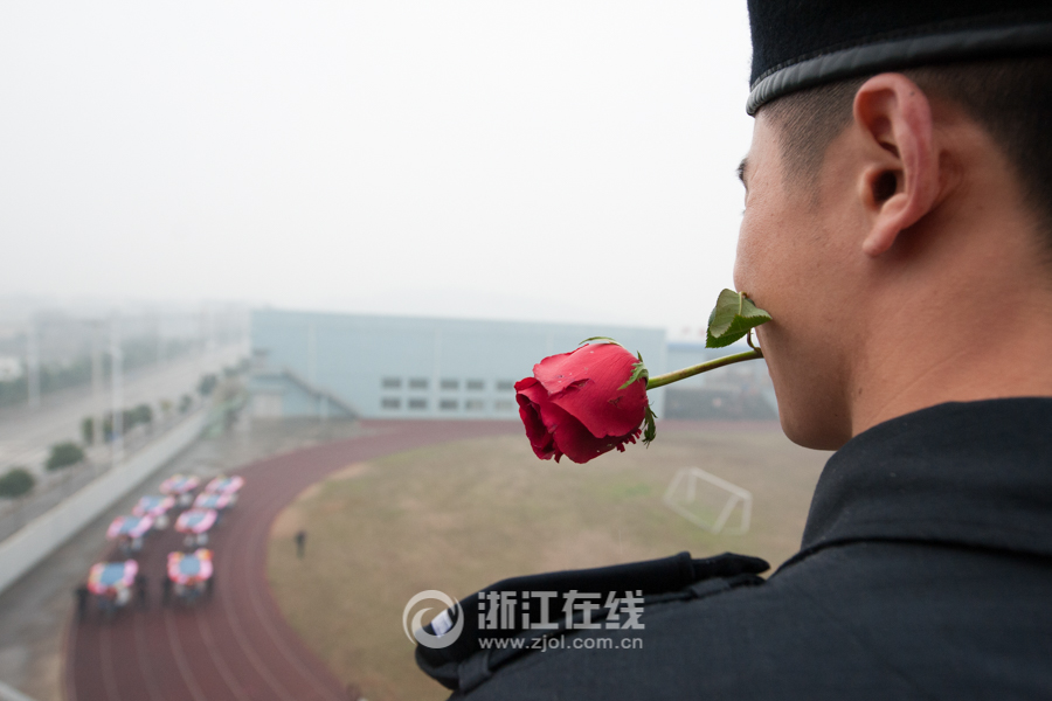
The camera sees the rose stem at a depth of 23 cm.
The depth of the red rose is 23 cm.
Seen from the camera, the spot at pixel (890, 249) lies at a depth of 21 cm.
The range from the camera to the spot at pixel (810, 293) is 22 cm.
The spot at pixel (1037, 188) has a depth from the camera of 21 cm.
The vector from the red rose located at (582, 403) to the rose stem located at (701, 368) has a length of 5 cm.
The distance from the camera to the spot at pixel (985, 337) comes out to 21 cm.
